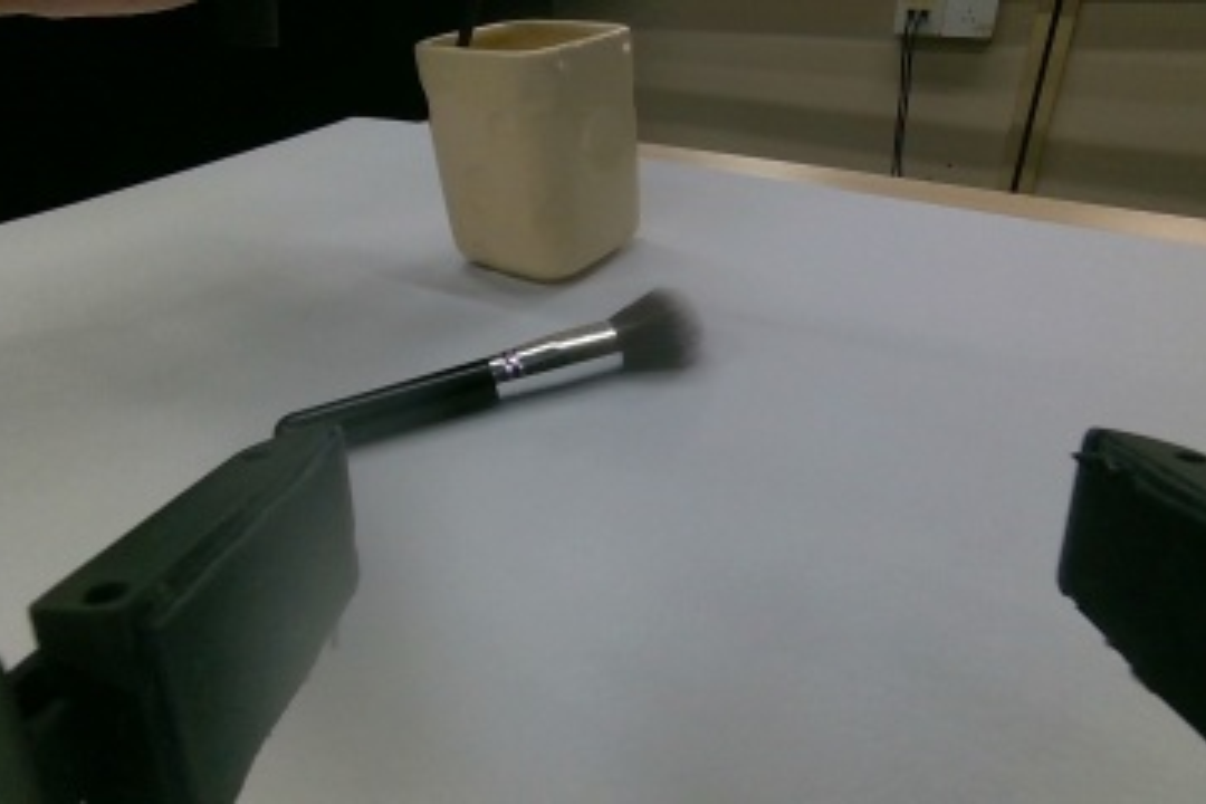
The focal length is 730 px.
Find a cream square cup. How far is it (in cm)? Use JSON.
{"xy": [527, 92], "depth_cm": 30.8}
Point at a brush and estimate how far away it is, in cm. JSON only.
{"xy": [648, 336], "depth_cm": 28.8}
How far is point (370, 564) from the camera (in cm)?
21.9
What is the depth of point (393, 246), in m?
0.419
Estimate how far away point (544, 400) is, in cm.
28.3
